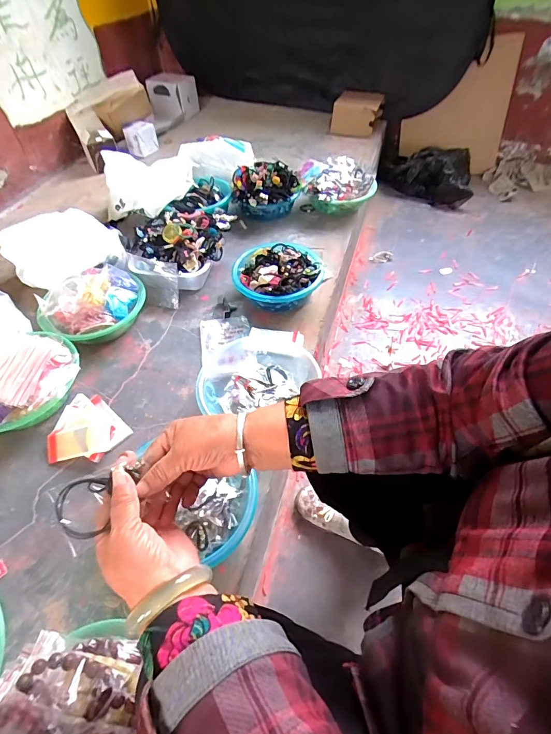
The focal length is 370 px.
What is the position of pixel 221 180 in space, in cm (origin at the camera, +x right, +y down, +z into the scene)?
(-17.9, -62.1, 122.5)

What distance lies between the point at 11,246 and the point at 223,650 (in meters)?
1.12

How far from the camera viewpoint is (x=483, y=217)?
5.027ft

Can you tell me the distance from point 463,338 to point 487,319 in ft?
0.41

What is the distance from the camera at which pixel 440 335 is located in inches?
44.02

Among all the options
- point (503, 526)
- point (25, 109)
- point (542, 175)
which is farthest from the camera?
point (542, 175)

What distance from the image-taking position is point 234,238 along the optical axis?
114.2 cm

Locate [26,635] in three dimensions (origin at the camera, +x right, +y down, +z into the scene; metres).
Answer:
(-0.354, 0.382, 0.522)

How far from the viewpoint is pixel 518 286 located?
1.25m

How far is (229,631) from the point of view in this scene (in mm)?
263

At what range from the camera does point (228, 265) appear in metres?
1.10

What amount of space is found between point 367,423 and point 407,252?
4.105ft

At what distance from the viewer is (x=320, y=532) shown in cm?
78.3

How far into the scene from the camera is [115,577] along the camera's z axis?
29.1 cm

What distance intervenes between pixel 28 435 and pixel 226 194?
911 millimetres

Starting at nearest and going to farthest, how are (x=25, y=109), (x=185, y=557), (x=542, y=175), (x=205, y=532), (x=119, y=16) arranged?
(x=185, y=557) → (x=205, y=532) → (x=25, y=109) → (x=542, y=175) → (x=119, y=16)

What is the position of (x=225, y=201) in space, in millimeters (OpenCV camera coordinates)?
(-163, -541, 1201)

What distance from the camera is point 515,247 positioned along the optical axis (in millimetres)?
1411

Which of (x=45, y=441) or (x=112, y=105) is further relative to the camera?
(x=112, y=105)

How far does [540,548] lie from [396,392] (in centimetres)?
16.7

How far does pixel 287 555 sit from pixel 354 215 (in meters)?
1.06

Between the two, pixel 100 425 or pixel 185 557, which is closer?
pixel 185 557

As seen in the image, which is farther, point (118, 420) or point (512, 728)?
point (118, 420)
